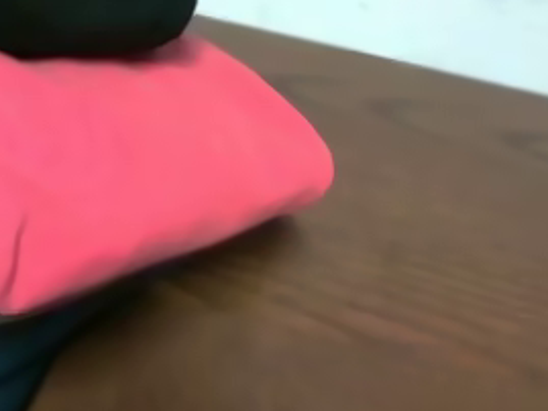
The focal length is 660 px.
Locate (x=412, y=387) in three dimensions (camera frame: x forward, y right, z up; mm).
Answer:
(313, 64, -84)

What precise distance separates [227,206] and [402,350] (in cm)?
13.0

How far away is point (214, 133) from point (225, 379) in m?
0.109

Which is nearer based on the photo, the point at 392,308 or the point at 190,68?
the point at 190,68

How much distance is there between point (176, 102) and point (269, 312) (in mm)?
120

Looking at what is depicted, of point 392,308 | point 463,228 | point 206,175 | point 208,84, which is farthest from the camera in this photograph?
point 463,228

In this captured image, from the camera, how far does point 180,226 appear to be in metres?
0.241

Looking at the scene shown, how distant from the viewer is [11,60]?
0.788 feet

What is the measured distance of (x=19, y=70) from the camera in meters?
0.236

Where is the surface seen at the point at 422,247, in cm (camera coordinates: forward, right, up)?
(39.6, 8.8, -2.4)

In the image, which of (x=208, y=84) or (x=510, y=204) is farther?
(x=510, y=204)

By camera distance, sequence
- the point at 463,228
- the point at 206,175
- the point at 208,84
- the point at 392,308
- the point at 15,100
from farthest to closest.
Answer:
the point at 463,228, the point at 392,308, the point at 208,84, the point at 206,175, the point at 15,100

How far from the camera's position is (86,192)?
221 millimetres

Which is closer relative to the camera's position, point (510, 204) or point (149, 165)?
point (149, 165)

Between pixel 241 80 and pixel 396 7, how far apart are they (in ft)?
1.066

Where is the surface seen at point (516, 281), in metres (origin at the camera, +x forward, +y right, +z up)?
(0.389, 0.140, -0.044)

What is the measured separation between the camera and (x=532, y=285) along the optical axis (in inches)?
15.29

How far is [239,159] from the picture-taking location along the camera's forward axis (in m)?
0.261

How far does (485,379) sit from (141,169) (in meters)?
0.199

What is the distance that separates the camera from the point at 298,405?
0.292 m

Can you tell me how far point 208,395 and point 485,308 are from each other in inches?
6.47

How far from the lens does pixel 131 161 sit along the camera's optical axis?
0.235 m

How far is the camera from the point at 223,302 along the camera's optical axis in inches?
12.96
